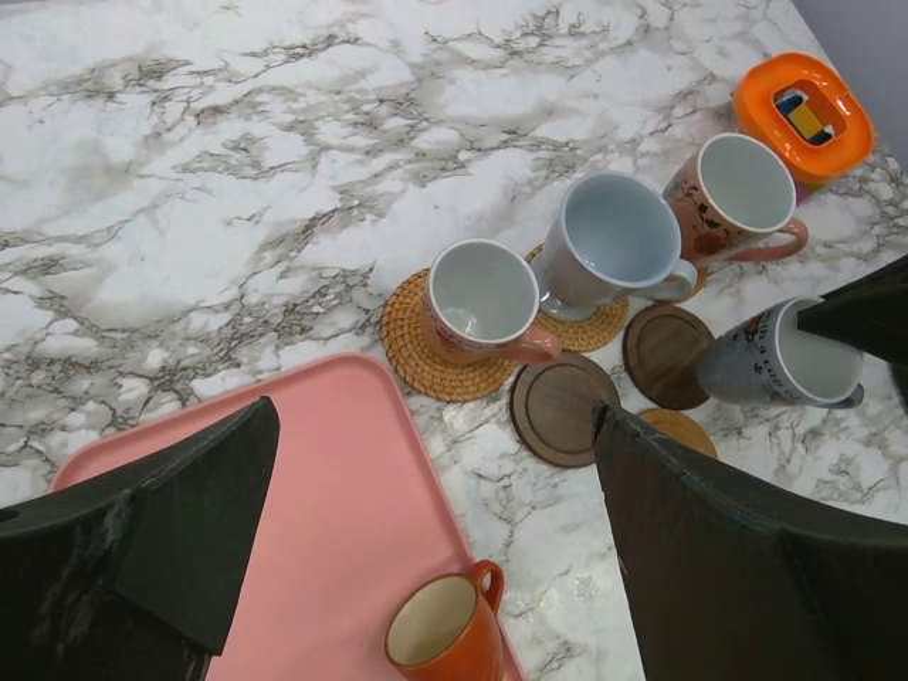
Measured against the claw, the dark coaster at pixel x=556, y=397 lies right.
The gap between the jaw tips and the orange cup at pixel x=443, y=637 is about 8.6 inches.
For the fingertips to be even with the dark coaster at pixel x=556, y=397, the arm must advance 6.3 inches.
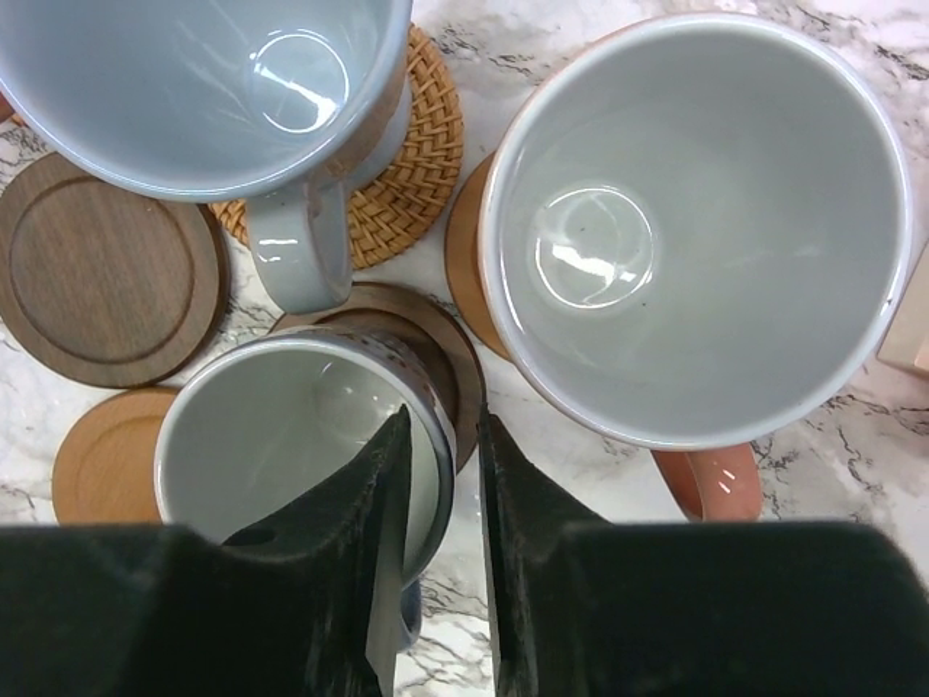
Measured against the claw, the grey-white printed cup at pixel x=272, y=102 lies left.
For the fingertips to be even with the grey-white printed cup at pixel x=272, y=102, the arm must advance 3.8 inches.
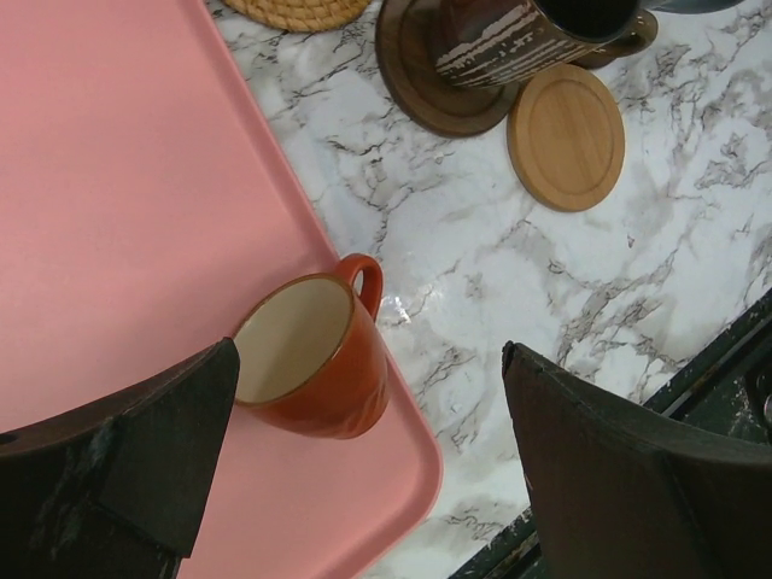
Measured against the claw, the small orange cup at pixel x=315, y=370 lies left.
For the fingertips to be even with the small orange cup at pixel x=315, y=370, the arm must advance 0.2 inches.
